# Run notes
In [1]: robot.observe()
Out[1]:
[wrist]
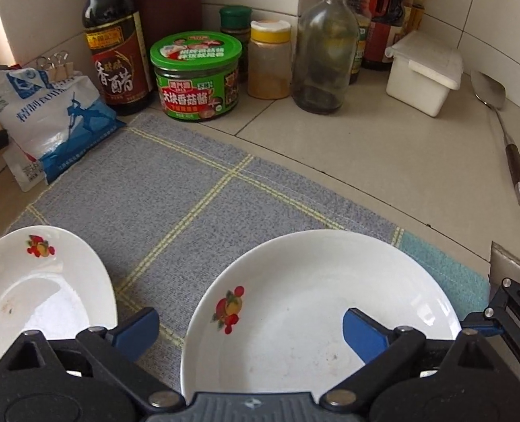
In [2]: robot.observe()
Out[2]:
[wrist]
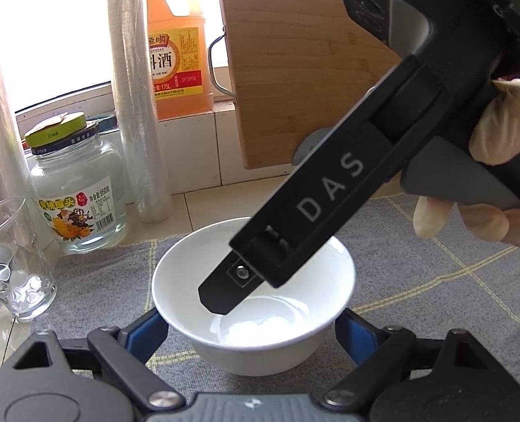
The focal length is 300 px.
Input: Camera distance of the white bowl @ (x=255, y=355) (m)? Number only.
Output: 0.113
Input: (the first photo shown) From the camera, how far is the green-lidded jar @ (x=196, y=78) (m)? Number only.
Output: 0.283
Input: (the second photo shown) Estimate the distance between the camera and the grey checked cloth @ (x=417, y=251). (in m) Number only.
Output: 0.280
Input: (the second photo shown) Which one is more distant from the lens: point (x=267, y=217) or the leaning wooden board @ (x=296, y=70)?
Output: leaning wooden board @ (x=296, y=70)
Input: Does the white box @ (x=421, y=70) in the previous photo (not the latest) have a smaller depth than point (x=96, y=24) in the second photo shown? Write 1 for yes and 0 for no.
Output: 1
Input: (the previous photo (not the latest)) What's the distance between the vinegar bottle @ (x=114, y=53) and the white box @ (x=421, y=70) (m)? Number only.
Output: 0.378
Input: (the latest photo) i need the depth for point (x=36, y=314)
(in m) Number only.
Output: 0.210
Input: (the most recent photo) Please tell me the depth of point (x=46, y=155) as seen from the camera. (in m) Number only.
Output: 0.243
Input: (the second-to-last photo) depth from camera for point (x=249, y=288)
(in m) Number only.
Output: 0.186
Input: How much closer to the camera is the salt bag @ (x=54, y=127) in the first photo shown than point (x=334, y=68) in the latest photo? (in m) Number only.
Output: 0.097
